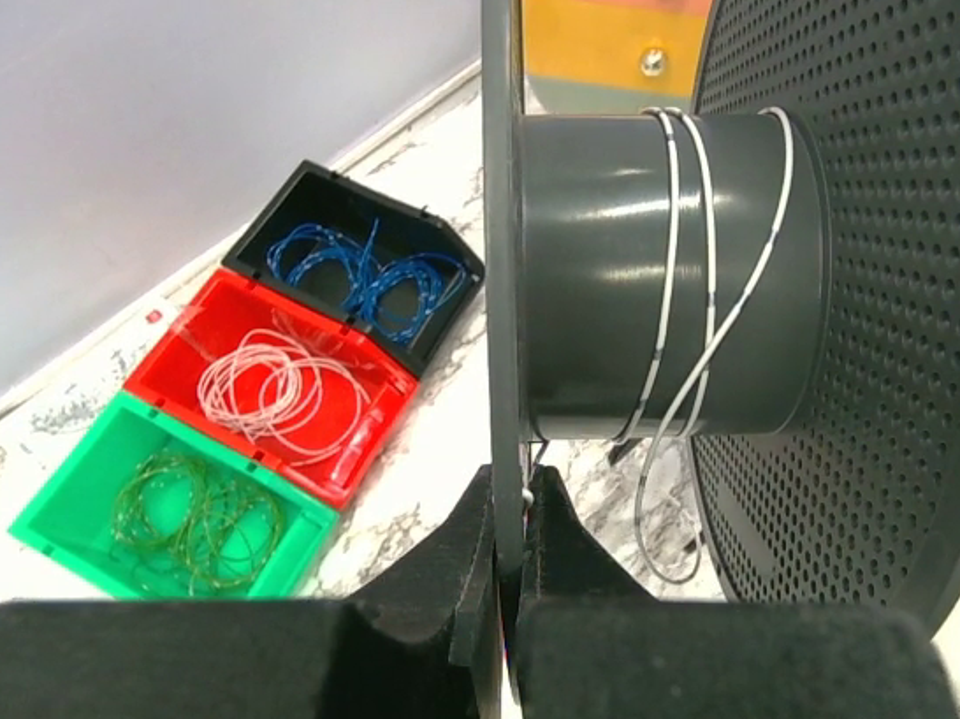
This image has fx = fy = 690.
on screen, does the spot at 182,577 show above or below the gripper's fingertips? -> below
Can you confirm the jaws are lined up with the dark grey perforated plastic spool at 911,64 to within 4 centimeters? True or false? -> false
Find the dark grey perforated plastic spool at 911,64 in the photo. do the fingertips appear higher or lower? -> lower
